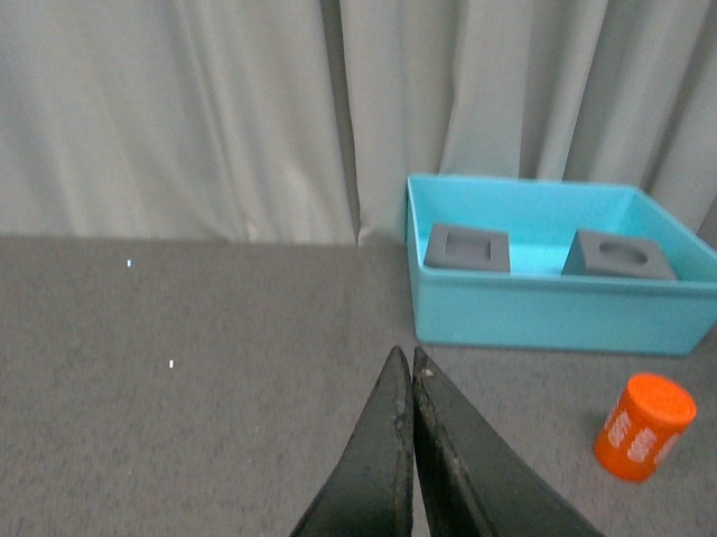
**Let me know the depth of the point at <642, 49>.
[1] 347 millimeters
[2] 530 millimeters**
[2] 530 millimeters

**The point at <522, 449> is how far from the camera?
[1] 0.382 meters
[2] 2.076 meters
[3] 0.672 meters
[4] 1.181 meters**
[1] 0.382 meters

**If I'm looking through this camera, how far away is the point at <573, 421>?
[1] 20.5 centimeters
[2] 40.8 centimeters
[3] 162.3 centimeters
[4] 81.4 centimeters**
[2] 40.8 centimeters

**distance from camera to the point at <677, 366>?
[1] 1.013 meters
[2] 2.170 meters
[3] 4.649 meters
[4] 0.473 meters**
[4] 0.473 meters

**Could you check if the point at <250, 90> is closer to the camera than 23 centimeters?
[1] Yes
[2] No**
[2] No

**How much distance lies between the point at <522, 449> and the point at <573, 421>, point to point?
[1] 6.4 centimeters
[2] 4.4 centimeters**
[1] 6.4 centimeters

